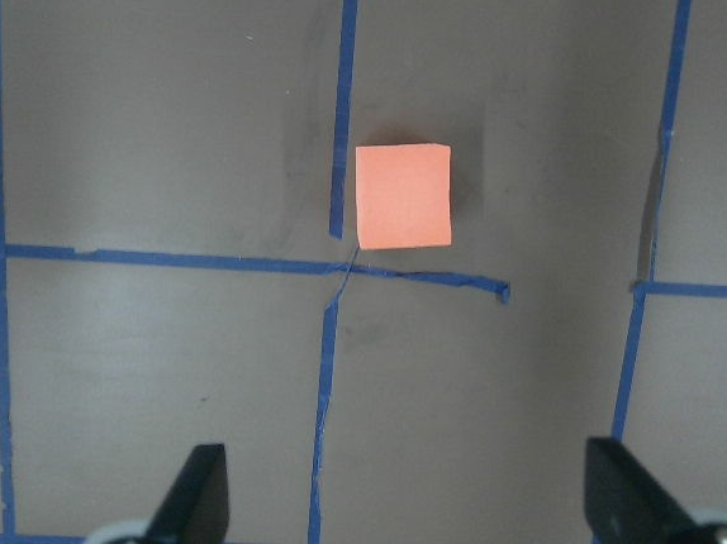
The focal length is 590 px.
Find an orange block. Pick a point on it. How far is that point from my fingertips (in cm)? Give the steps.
Where the fingertips would meet: pixel (402, 454), depth ≈ 16.0 cm
Orange block: pixel (402, 180), depth ≈ 37.5 cm
Ahead = object depth - fingertip depth = 37.5 - 16.0 = 21.5 cm
Right of the fingertips ≈ 1.6 cm
Down from the fingertips ≈ -9.8 cm
Total distance = √(ahead² + right² + down²) = √(21.5² + 1.6² + (-9.8)²) = 23.7 cm
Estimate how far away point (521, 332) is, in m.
0.46
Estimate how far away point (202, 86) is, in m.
0.42
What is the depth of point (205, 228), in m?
0.43
